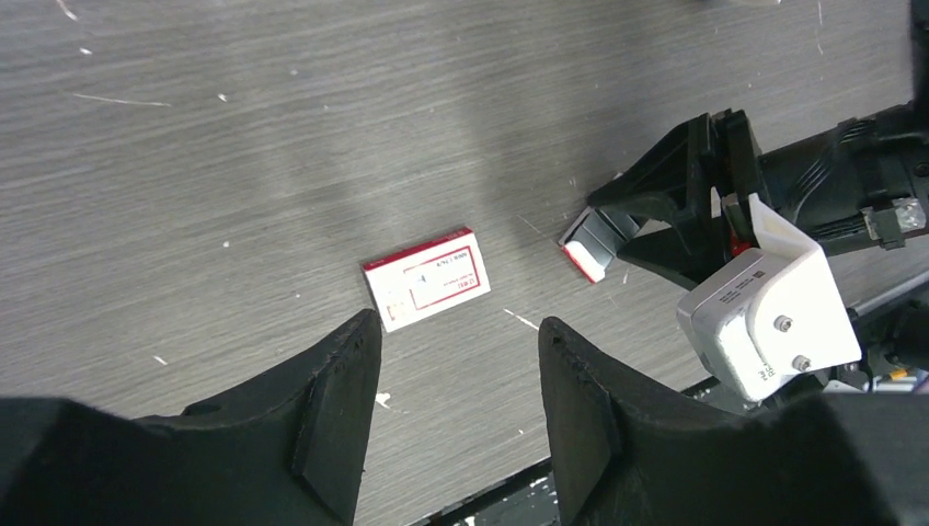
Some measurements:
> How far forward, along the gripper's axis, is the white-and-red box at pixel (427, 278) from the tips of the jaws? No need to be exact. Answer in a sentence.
Measured along the approach axis, the fingertips are short of the white-and-red box at pixel (427, 278) by 3 in.
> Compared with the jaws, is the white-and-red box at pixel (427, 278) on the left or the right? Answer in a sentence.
With the gripper as reference, the white-and-red box at pixel (427, 278) sits to the left.
